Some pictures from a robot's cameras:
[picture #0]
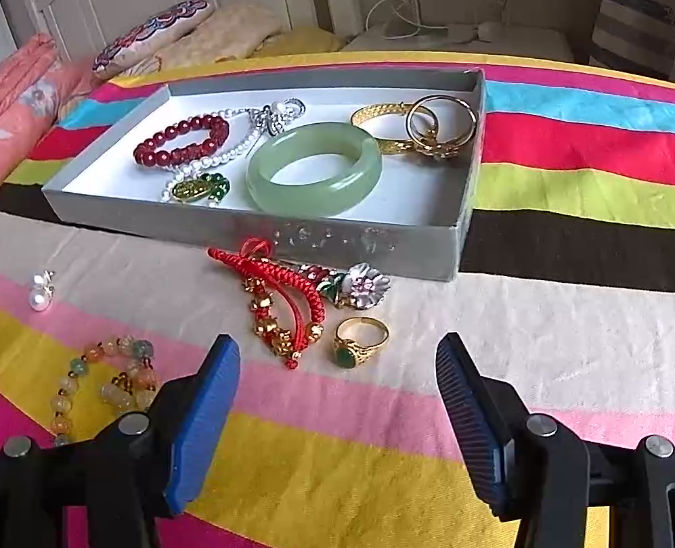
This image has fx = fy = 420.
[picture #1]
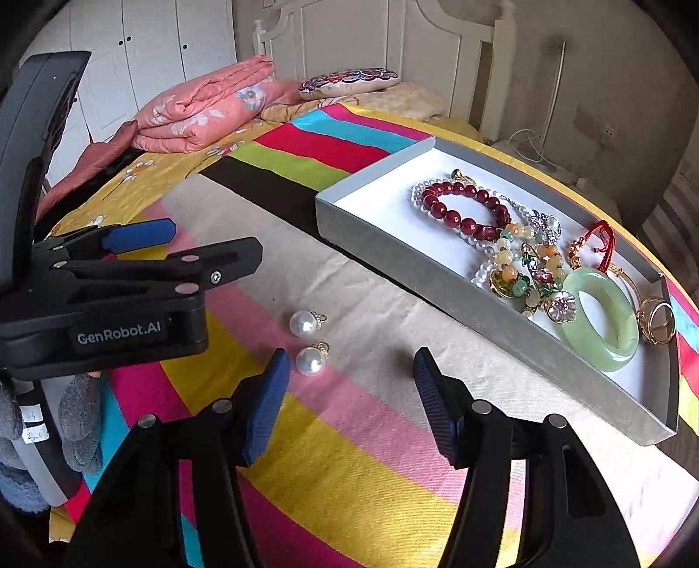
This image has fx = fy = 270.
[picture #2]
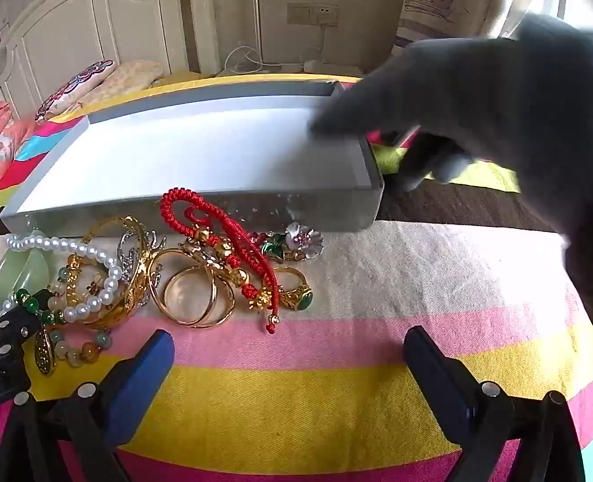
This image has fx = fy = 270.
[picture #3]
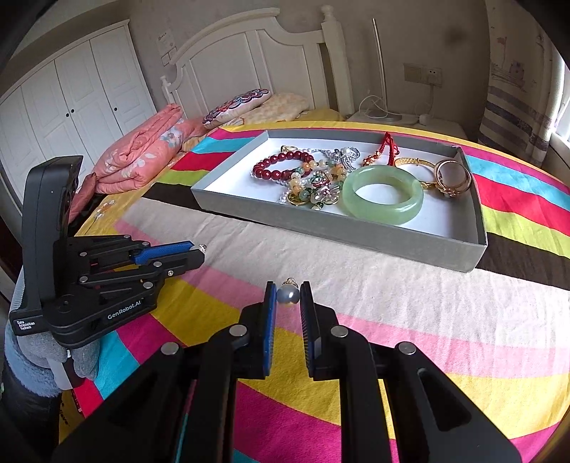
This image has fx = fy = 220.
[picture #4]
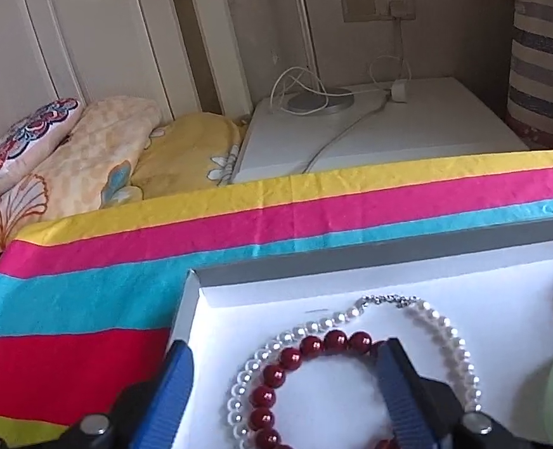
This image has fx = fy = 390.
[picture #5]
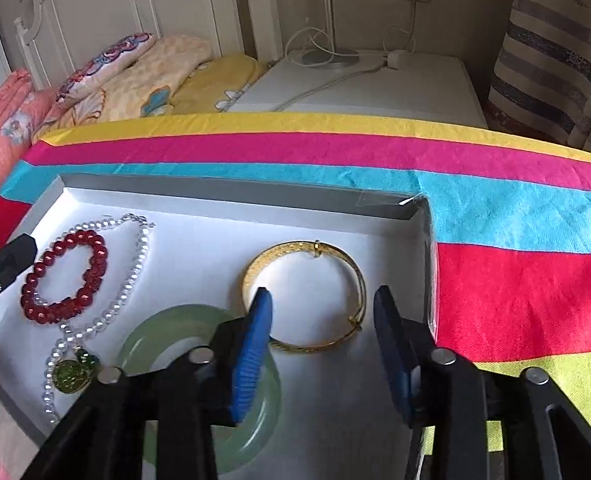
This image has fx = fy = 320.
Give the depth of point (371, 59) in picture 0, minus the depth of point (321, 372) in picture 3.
12.5 inches
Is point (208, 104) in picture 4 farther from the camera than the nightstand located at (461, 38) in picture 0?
Yes
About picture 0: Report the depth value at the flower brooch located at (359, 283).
~6.7 inches
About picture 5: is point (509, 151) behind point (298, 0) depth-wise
No
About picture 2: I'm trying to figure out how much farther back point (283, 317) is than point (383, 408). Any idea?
~1.1 inches
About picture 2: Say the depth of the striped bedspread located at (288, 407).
~3.8 inches
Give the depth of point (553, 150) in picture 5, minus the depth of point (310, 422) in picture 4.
1.8 inches
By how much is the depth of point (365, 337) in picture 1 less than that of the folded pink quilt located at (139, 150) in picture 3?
27.8 inches
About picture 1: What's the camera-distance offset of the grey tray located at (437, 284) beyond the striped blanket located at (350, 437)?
~1.1 inches
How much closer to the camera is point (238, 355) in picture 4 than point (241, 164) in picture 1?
3.1 inches
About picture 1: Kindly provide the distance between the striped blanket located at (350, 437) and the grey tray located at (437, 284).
~3.4 inches
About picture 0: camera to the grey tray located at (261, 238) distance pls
~7.7 inches
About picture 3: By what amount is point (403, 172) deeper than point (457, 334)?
~3.6 inches
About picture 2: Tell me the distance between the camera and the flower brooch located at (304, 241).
~5.3 inches
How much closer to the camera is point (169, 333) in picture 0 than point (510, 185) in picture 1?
1.1 inches
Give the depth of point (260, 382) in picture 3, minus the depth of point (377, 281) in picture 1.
-1.9 inches
